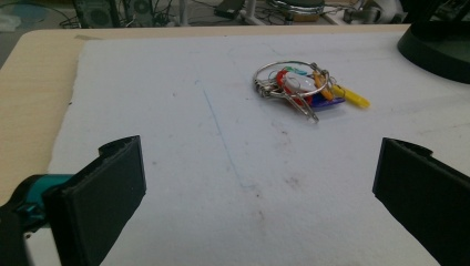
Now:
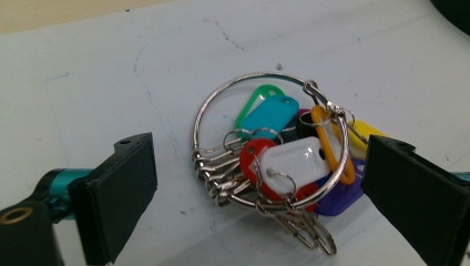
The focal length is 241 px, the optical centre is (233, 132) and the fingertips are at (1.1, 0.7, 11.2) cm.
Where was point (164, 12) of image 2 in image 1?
[243, 38]
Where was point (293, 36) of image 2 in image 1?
[309, 53]
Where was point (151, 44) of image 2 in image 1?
[236, 47]
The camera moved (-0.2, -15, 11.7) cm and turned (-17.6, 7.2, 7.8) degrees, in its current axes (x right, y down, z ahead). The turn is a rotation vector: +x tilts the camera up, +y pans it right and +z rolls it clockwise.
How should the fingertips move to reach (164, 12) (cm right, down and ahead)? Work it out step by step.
Same point in image 1: (243, 38)
Lens distortion: small
Without the rotation = (243, 38) rotated by (17.6, -7.2, -7.8) degrees = (190, -62)
Disparity in y = -62 - 12 = -74 px
Pixels from centre = -62 - 132 = -194 px
Depth = (focal length * move down - pixels from centre * move ahead) / disparity = (241 * (-15) - (-194) * 11.7) / (-74) = (-3615 - (-2269.8)) / (-74) = -1345.2 / (-74) = 18.2 cm
Right of the camera = (x - centre x) * depth / focal length = (164 - 233) * 18.2 / 241 = -5.2 cm
Down from the camera = (y - centre y) * depth / focal length = (12 - 132) * 18.2 / 241 = -9.1 cm
Offset = (right, down, depth) - fingertips = (-5.2, -9.1, 18.2) - (1.1, 0.7, 11.2) = (-6.3, -9.8, 7.0) cm
Between the fingers? no
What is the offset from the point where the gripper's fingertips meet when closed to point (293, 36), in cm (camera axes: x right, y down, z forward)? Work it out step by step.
Same point in image 1: (309, 53)
Lens distortion: small
Without the rotation = (309, 53) rotated by (17.6, -7.2, -7.8) degrees = (268, -47)
Disparity in y = -47 - 36 = -83 px
Pixels from centre = -47 - 132 = -179 px
Depth = (focal length * move down - pixels from centre * move ahead) / disparity = (241 * (-15) - (-179) * 11.7) / (-83) = (-3615 - (-2094.3)) / (-83) = -1520.7 / (-83) = 18.3 cm
Right of the camera = (x - centre x) * depth / focal length = (293 - 233) * 18.3 / 241 = 4.6 cm
Down from the camera = (y - centre y) * depth / focal length = (36 - 132) * 18.3 / 241 = -7.3 cm
Offset = (right, down, depth) - fingertips = (4.6, -7.3, 18.3) - (1.1, 0.7, 11.2) = (3.5, -8.0, 7.1) cm
Between the fingers? no
